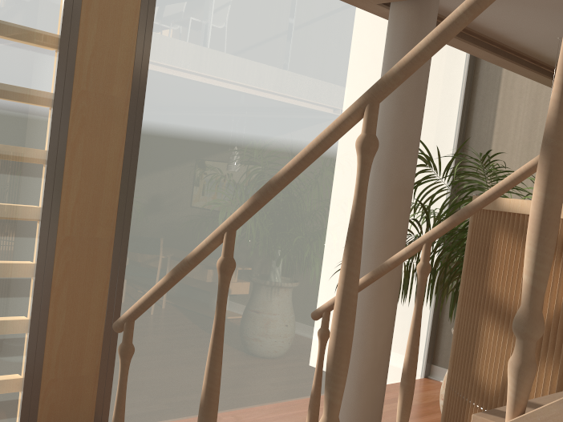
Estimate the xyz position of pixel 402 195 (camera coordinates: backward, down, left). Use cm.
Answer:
(-299, -6, -50)

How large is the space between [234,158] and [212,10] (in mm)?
936

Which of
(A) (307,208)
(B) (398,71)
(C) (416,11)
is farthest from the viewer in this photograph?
(A) (307,208)

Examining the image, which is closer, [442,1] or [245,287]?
[442,1]

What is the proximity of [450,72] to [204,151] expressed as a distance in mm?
2795

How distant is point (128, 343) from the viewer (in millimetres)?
2178

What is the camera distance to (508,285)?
8.42ft

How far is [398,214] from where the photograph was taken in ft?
9.81

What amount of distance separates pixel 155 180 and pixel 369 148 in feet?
9.34

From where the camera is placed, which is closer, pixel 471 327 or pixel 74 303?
pixel 471 327

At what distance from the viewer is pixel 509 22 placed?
338 cm

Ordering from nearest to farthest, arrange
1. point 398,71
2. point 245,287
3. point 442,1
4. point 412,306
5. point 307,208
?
point 398,71 → point 442,1 → point 245,287 → point 307,208 → point 412,306

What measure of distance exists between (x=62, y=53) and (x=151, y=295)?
2.11 m

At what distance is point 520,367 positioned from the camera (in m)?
1.27

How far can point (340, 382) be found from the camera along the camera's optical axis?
1.58 m

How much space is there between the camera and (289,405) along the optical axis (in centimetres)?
517

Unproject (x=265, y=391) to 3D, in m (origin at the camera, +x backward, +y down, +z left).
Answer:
(-5.11, 1.31, 0.11)

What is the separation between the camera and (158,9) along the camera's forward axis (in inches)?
162

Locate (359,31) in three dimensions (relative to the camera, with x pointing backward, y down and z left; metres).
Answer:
(-5.38, -1.34, -0.58)

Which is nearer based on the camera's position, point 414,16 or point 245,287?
point 414,16

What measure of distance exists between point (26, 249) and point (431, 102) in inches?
148

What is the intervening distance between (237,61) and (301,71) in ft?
1.95

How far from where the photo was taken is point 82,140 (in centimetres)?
386
